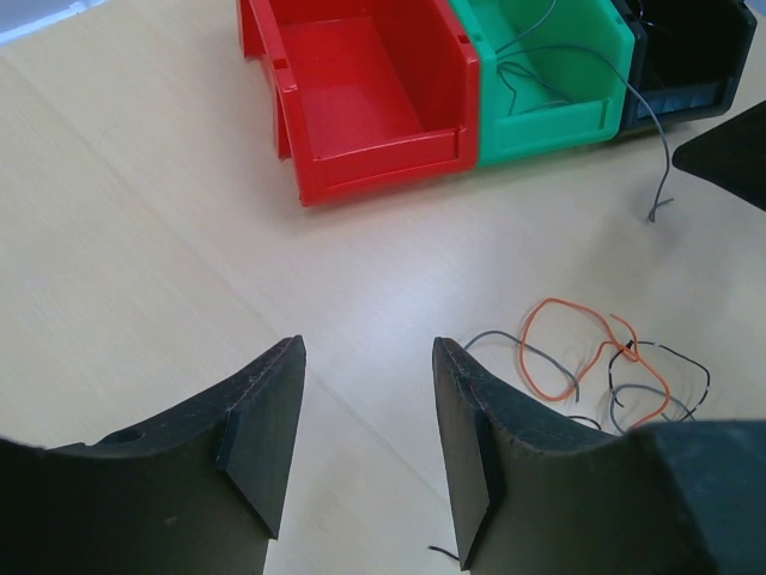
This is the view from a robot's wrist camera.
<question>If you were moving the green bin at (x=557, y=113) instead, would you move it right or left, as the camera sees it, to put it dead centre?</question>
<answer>left</answer>
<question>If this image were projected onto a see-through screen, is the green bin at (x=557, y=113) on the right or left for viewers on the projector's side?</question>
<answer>right</answer>
